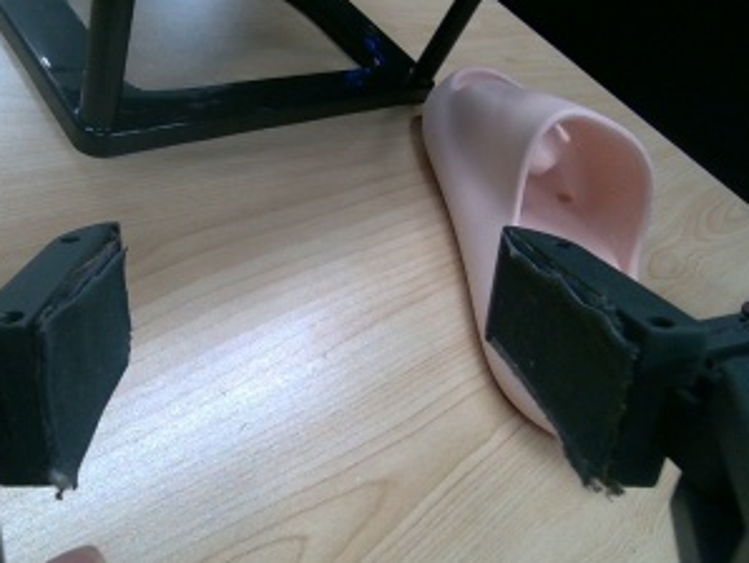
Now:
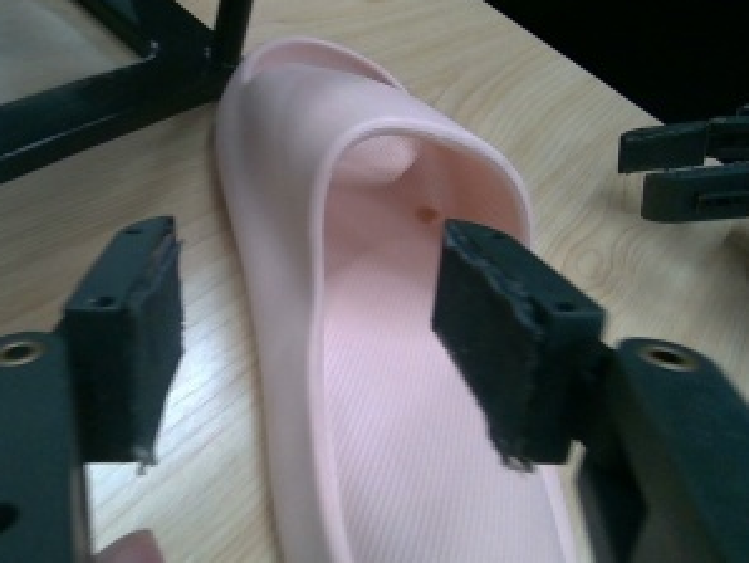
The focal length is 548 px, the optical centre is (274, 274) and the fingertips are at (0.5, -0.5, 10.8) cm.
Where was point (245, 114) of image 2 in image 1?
[456, 107]
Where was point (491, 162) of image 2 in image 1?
[633, 152]
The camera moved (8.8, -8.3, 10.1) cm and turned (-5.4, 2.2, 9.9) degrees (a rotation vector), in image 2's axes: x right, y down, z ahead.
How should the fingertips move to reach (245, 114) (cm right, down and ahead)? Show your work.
Match in image 1: (456, 107)
Lens distortion: small
Corrected for the turn = (456, 107) rotated by (5.4, -2.2, -9.9) degrees = (403, 23)
Parallax in x = 403 − 245 = 158 px
Pixels from centre = 403 − 274 = 129 px
Depth = (focal length × move right − pixels from centre × move ahead) / parallax = (548 × 8.8 − 129 × 10.1) / 158 = (4822.4 − 1302.9) / 158 = 3519.5 / 158 = 22.3 cm
Right of the camera = (x − centre x) × depth / focal length = (245 − 274) × 22.3 / 548 = -1.2 cm
Down from the camera = (y − centre y) × depth / focal length = (114 − 274) × 22.3 / 548 = -6.5 cm
From the fingertips = (right, down, depth) − fingertips = (-1.2, -6.5, 22.3) − (0.5, -0.5, 10.8) = (-1.7, -6.0, 11.5) cm
If I closed now, would that point be between the fingertips? no
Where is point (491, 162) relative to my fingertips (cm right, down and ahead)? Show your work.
Match in image 1: (633, 152)
Lens distortion: small
Corrected for the turn = (633, 152) rotated by (5.4, -2.2, -9.9) degrees = (584, 41)
Parallax in y = 41 − 162 = -121 px
Pixels from centre = 41 − 274 = -233 px
Depth = (focal length × move down − pixels from centre × move ahead) / parallax = (548 × (-8.3) − (-233) × 10.1) / (-121) = (-4548.4 − (-2353.3)) / (-121) = -2195.1 / (-121) = 18.1 cm
Right of the camera = (x − centre x) × depth / focal length = (491 − 274) × 18.1 / 548 = 7.2 cm
Down from the camera = (y − centre y) × depth / focal length = (162 − 274) × 18.1 / 548 = -3.7 cm
From the fingertips = (right, down, depth) − fingertips = (7.2, -3.7, 18.1) − (0.5, -0.5, 10.8) = (6.7, -3.2, 7.3) cm
If I closed now, would that point be between the fingertips? no
